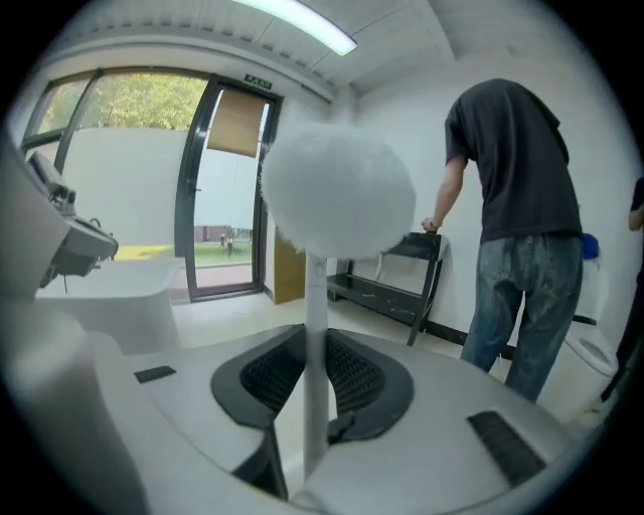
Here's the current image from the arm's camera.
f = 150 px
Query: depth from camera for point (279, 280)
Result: 1.64 meters
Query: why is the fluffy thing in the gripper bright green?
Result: it's actually white, not green.
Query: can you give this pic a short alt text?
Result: a robot gripper holds a fluffy-headed stick in a bright room while someone in jeans leans over a black shelf.
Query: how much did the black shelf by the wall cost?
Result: i can't tell the price of the shelf from a photo.
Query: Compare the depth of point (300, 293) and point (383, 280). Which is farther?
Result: point (300, 293)
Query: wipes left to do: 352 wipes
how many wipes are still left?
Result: there are 352 wipes left to do.
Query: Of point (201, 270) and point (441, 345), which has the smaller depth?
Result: point (441, 345)
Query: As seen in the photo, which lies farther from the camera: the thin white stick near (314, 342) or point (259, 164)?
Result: point (259, 164)
